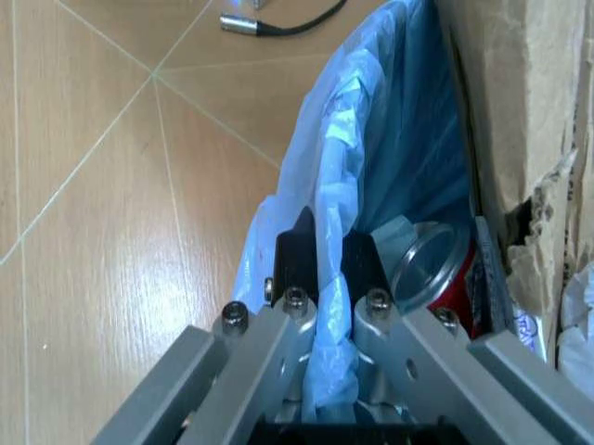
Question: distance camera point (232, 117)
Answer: 0.385 m.

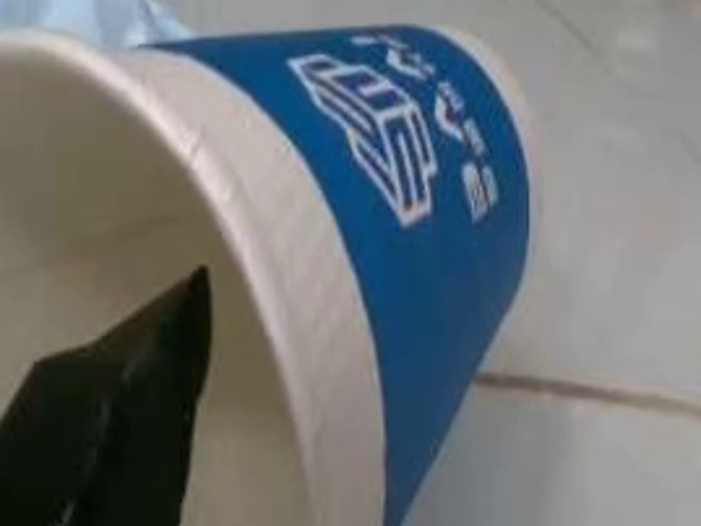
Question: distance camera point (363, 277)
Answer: 0.117 m.

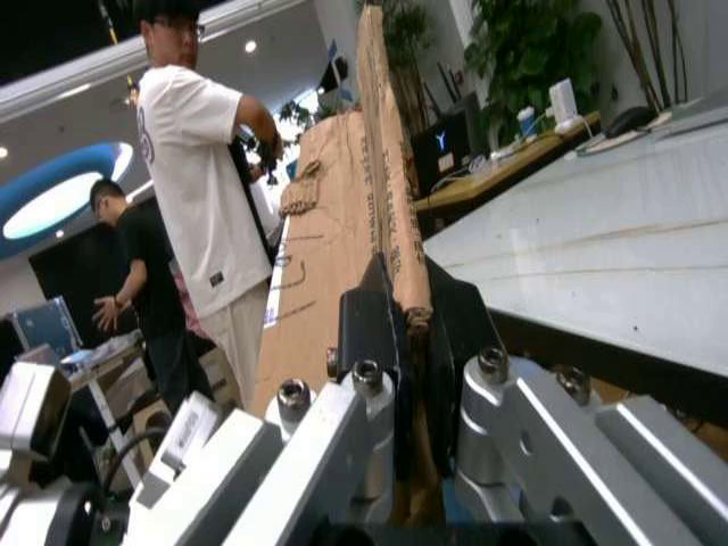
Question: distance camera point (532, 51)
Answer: 2.492 m.

